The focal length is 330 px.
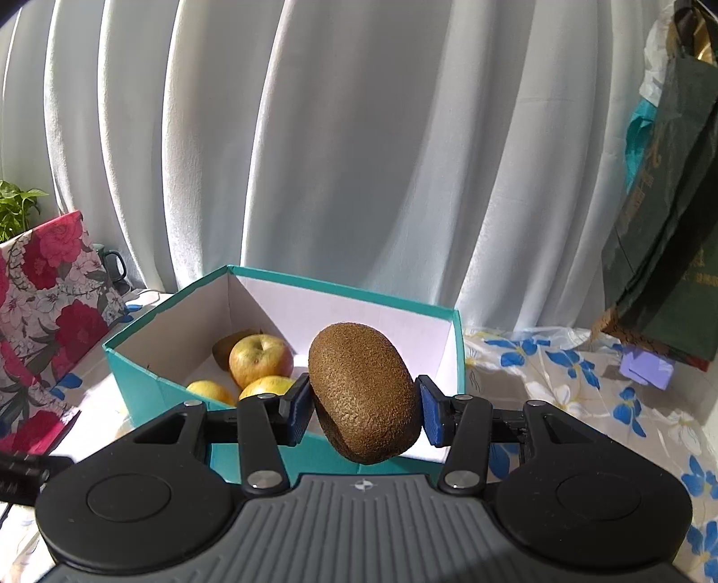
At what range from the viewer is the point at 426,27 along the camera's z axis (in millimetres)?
333

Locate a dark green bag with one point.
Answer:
(664, 215)

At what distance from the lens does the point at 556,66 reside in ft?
1.057

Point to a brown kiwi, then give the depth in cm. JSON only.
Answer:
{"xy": [365, 397], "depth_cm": 11.3}

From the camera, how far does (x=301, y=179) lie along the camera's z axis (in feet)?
1.407

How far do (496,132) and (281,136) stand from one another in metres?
0.295

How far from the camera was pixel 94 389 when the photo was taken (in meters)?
0.301

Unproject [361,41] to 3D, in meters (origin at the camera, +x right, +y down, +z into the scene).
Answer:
(-0.002, -0.339, 0.340)

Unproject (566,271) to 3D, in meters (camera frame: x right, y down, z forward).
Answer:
(0.335, -0.049, 0.478)

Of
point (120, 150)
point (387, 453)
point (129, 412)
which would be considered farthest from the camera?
point (120, 150)

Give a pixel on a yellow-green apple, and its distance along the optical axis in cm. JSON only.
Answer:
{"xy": [260, 361], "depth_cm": 32.1}

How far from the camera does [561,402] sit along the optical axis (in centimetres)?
37.8

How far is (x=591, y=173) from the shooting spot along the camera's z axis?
393 millimetres

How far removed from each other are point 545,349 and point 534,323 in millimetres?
54

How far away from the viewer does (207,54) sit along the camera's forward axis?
326 millimetres

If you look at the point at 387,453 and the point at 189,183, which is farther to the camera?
the point at 189,183

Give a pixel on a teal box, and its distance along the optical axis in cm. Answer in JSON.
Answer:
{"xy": [148, 386], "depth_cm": 21.2}

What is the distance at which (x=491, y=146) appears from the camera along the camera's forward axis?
0.410m

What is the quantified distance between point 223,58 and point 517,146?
426 millimetres

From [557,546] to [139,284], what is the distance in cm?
66.9

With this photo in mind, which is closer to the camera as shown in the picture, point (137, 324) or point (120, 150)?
point (137, 324)
